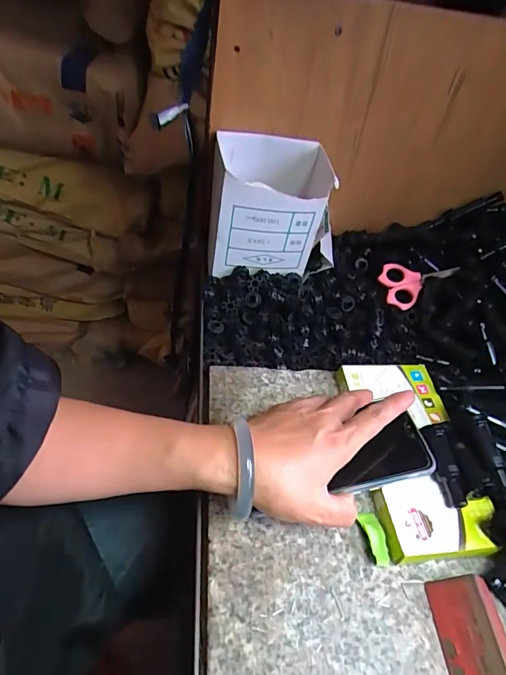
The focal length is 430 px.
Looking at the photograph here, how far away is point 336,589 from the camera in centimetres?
30.4

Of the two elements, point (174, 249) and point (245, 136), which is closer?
point (245, 136)

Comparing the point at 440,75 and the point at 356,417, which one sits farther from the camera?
the point at 440,75

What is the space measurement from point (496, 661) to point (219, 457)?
0.711 feet

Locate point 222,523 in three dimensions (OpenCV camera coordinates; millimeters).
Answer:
(-23, 141, 322)

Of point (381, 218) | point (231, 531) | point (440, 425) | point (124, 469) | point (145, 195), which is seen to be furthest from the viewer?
point (145, 195)

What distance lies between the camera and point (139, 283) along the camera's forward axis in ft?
4.048

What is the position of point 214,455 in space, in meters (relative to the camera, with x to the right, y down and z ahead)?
(-0.026, 0.079, 0.286)

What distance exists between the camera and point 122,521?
433mm

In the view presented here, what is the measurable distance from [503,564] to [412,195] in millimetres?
435

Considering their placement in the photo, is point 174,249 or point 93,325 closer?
point 174,249

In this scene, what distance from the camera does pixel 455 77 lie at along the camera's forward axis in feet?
1.483

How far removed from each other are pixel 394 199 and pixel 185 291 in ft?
2.492

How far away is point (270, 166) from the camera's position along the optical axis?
494 mm

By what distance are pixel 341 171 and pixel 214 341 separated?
26.6 centimetres

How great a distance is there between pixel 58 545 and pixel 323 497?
0.277 m

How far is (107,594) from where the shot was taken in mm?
417

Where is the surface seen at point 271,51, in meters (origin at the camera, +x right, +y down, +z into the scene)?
(0.018, -0.277, 0.414)

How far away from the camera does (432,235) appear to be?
1.908ft

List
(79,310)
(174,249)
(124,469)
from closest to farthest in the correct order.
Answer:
(124,469) → (174,249) → (79,310)

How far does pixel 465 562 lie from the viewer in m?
0.335

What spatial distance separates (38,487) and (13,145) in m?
0.859

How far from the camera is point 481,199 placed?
56.7 cm
